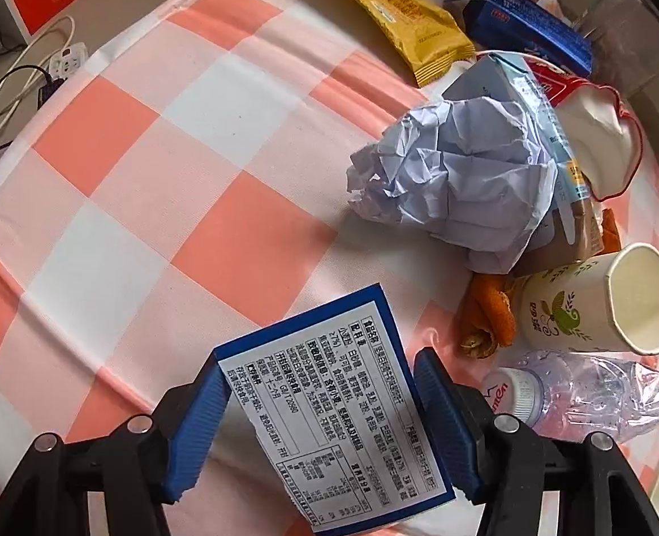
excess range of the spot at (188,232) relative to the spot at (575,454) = 83 millimeters
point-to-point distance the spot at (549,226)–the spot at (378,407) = 120 millimeters
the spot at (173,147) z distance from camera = 151 millimeters
